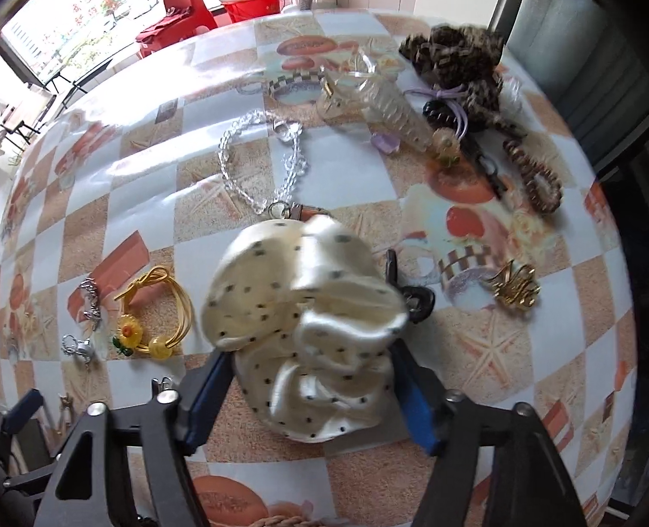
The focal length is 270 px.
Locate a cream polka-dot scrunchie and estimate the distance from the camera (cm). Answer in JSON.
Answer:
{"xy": [304, 327], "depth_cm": 8.2}

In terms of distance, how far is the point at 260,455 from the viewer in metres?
0.107

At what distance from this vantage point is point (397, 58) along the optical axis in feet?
0.579

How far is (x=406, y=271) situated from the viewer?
133 millimetres

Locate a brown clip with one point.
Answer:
(532, 177)

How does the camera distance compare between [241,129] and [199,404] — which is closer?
[199,404]

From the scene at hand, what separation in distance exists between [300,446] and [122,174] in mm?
225

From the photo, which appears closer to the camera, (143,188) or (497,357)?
(497,357)

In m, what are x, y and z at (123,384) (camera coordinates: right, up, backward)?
(-0.123, -0.074, -0.115)

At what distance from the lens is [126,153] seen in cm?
16.0

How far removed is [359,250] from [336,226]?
11mm

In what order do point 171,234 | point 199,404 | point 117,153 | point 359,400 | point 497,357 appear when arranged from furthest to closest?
point 117,153 > point 171,234 > point 497,357 > point 359,400 > point 199,404

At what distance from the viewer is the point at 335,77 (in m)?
0.134

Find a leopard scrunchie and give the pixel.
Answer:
[459, 65]

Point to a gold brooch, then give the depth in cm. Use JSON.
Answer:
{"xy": [515, 286], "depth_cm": 12.7}

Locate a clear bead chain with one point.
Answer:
(257, 164)

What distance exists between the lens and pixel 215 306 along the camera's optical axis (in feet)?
0.287

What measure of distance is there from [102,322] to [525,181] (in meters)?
0.299

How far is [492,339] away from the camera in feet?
0.401

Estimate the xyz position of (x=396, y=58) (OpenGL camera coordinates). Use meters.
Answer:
(0.067, 0.183, -0.177)

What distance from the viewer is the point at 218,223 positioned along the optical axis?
0.462 feet

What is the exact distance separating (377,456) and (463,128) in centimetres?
20.7
